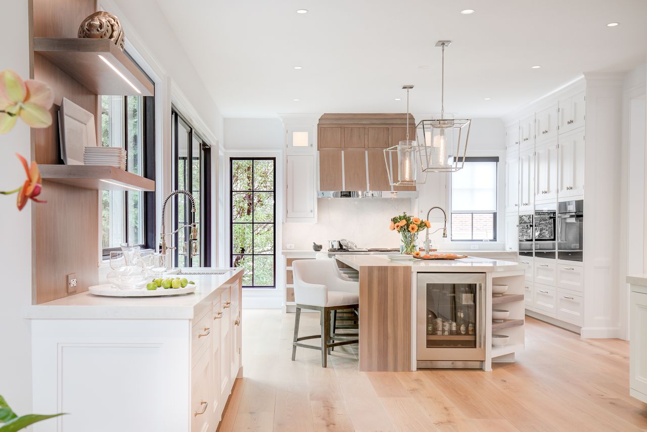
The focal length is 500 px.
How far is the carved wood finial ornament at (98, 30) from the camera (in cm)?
202.7
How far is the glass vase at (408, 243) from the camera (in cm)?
493.0
